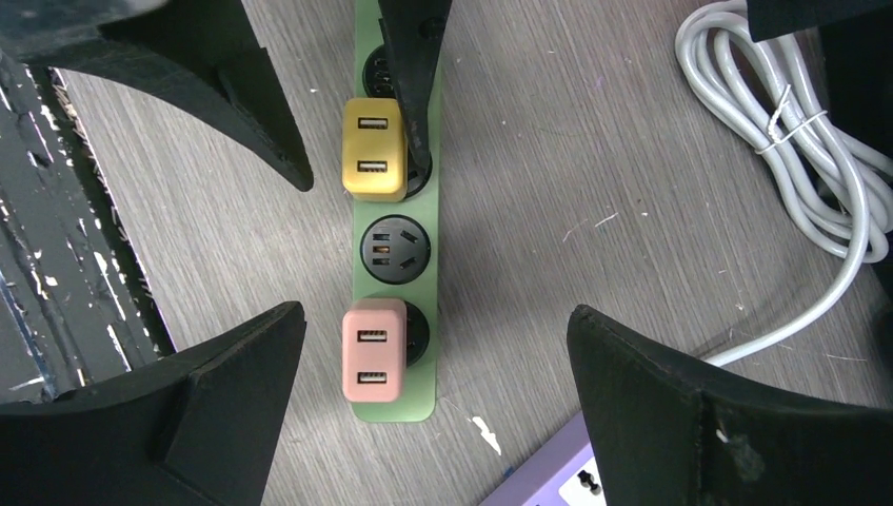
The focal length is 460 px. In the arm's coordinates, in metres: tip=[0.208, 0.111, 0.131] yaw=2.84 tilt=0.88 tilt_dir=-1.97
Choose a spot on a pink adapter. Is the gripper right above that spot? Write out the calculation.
Pink adapter: pixel (373, 324)
Spot straight below the gripper: (415, 292)
Offset right in the image ≈ -0.020 m
Offset up in the image ≈ -0.010 m
Image right, in the arm's axes = (cos(yaw), sin(yaw)) = (cos(2.84), sin(2.84)) = (-0.955, 0.297)
Image up, in the arm's axes = (-sin(yaw), cos(yaw)) = (-0.297, -0.955)
Move = offset right × image right + offset up × image up = -0.020 × (-0.955, 0.297) + (-0.010) × (-0.297, -0.955) = (0.022, 0.004) m
Goal = tip + move = (0.208, 0.111) + (0.022, 0.004) = (0.230, 0.115) m
Length of the move = √(0.022² + 0.004²) = 0.022 m
Lined up (within 0.02 m)? 0.022 ≥ 0.02, so no
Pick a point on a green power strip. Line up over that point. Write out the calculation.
Green power strip: pixel (411, 408)
Spot straight below the gripper: (415, 292)
Offset right in the image ≈ -0.002 m
Offset up in the image ≈ -0.061 m
Image right, in the arm's axes = (cos(yaw), sin(yaw)) = (cos(2.84), sin(2.84)) = (-0.955, 0.297)
Image up, in the arm's axes = (-sin(yaw), cos(yaw)) = (-0.297, -0.955)
Move = offset right × image right + offset up × image up = -0.002 × (-0.955, 0.297) + (-0.061) × (-0.297, -0.955) = (0.020, 0.058) m
Goal = tip + move = (0.208, 0.111) + (0.020, 0.058) = (0.228, 0.169) m
Length of the move = √(0.020² + 0.058²) = 0.061 m
Lined up already (within 0.02 m)? 0.061 ≥ 0.02, so no
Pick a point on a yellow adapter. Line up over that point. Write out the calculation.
Yellow adapter: pixel (373, 147)
Spot straight below the gripper: (415, 292)
Offset right in the image ≈ -0.020 m
Offset up in the image ≈ 0.064 m
Image right, in the arm's axes = (cos(yaw), sin(yaw)) = (cos(2.84), sin(2.84)) = (-0.955, 0.297)
Image up, in the arm's axes = (-sin(yaw), cos(yaw)) = (-0.297, -0.955)
Move = offset right × image right + offset up × image up = -0.020 × (-0.955, 0.297) + 0.064 × (-0.297, -0.955) = (0.000, -0.067) m
Goal = tip + move = (0.208, 0.111) + (0.000, -0.067) = (0.208, 0.044) m
Length of the move = √(0.000² + (-0.067)²) = 0.067 m
Lined up already (within 0.02 m)? 0.067 ≥ 0.02, so no
